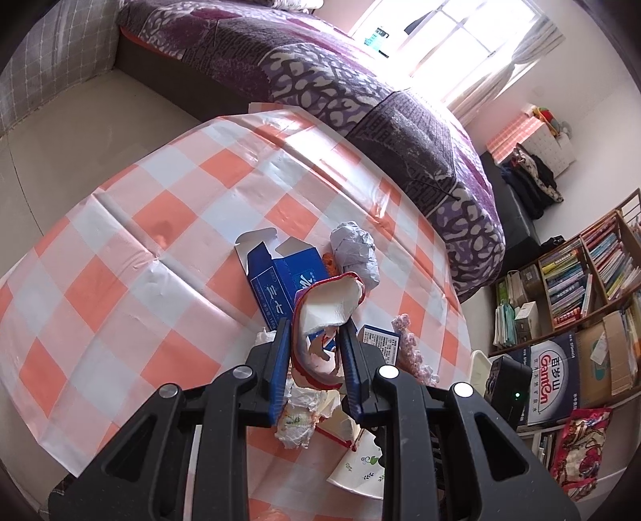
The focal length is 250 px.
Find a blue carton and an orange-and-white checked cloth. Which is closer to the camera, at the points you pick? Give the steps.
Blue carton: at (292, 266), depth ≈ 24.3 cm
Orange-and-white checked cloth: at (132, 297), depth ≈ 17.9 cm
Compare the depths: 17.9 < 24.3
Closer to the camera: orange-and-white checked cloth
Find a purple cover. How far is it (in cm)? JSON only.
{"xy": [270, 55], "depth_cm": 41.4}
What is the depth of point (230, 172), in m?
0.289
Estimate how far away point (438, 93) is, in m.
1.750
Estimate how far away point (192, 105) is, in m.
0.580
